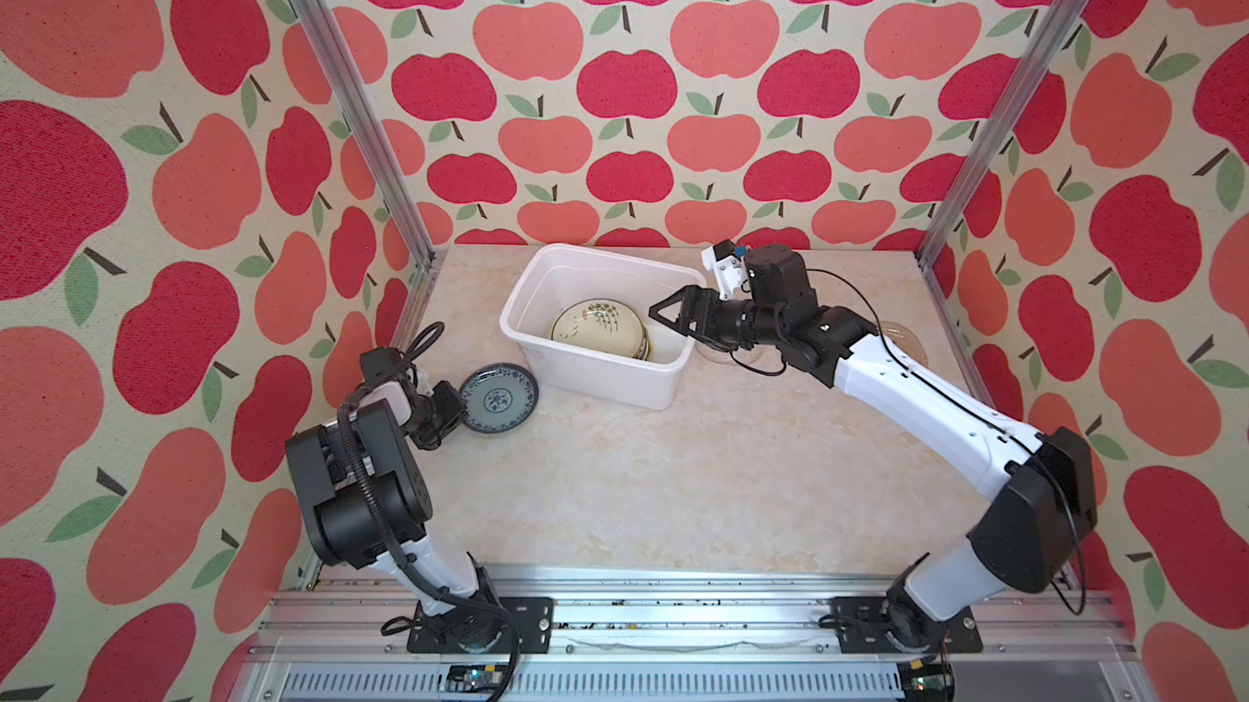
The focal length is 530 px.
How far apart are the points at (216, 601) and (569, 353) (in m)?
0.554
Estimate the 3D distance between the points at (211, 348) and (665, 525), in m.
0.681
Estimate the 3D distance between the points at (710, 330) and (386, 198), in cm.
80.7
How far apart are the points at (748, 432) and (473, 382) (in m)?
0.525
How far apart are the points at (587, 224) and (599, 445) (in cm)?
51.9
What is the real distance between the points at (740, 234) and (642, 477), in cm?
61.4
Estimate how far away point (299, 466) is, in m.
0.476
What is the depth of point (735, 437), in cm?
94.5
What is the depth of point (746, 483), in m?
0.896
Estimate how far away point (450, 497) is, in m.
0.882
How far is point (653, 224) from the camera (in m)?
1.218
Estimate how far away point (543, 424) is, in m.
0.967
